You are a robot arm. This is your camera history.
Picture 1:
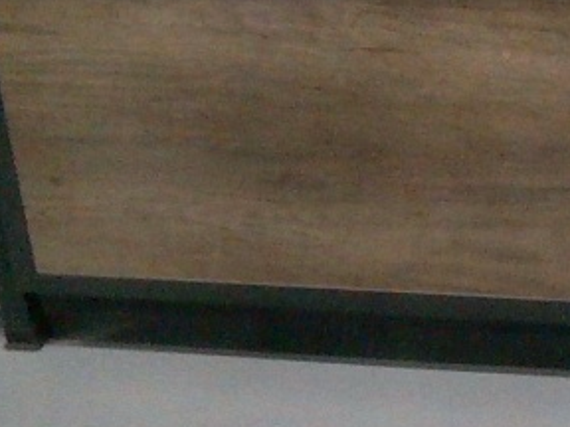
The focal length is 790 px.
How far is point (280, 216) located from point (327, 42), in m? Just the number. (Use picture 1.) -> 0.214
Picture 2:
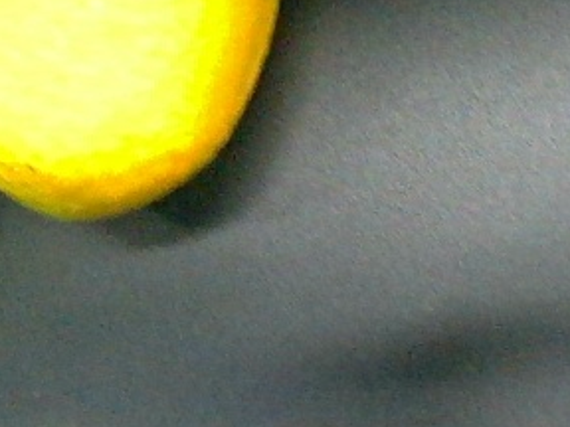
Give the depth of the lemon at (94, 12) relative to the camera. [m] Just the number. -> 0.131
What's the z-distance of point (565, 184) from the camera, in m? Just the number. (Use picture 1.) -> 0.876
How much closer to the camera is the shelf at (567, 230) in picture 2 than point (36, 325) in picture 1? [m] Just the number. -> 0.970
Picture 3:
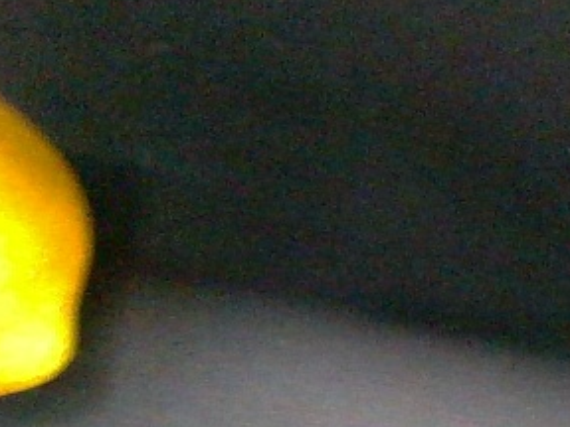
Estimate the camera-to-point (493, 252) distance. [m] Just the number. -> 0.194
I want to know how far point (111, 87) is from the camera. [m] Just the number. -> 0.215
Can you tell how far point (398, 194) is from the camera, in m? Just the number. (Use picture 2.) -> 0.163
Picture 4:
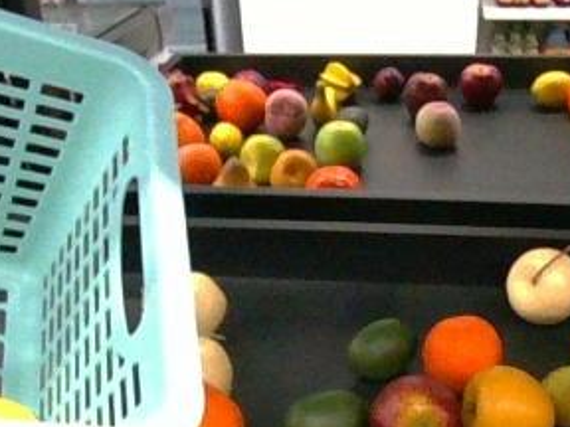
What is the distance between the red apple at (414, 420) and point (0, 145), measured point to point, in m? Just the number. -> 0.389
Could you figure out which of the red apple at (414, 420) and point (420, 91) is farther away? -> point (420, 91)
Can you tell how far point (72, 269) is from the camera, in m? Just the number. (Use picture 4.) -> 0.557
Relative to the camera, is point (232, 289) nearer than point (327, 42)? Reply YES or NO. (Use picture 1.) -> NO
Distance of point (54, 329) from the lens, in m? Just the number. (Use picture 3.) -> 0.156
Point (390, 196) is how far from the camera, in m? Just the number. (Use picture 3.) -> 0.200
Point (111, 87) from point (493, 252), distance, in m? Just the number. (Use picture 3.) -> 0.107
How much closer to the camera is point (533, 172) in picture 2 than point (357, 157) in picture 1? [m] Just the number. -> 0.752
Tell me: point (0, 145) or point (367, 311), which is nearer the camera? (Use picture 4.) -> point (0, 145)
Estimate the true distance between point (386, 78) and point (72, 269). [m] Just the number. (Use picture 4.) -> 1.199
